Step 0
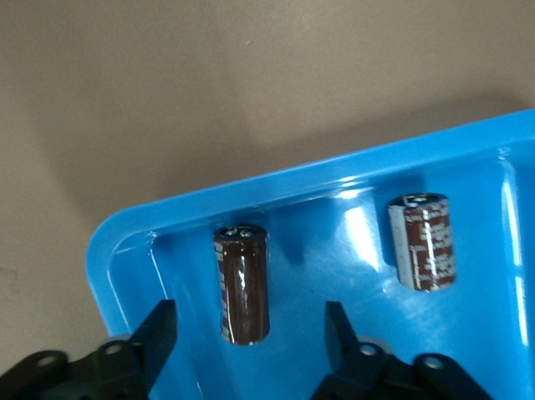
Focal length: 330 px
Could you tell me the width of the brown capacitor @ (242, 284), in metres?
0.025 metres
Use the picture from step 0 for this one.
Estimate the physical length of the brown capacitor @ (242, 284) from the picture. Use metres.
0.065 metres
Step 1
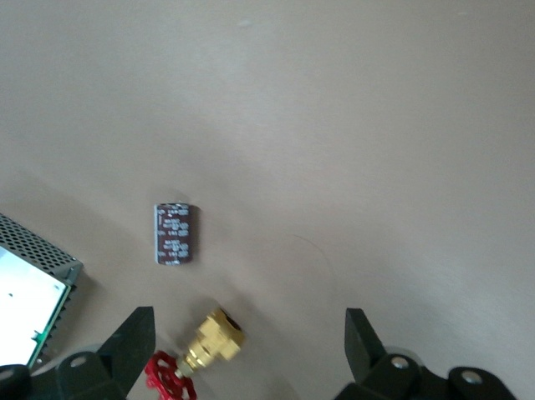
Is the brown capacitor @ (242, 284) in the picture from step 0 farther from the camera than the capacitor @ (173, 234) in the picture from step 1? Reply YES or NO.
NO
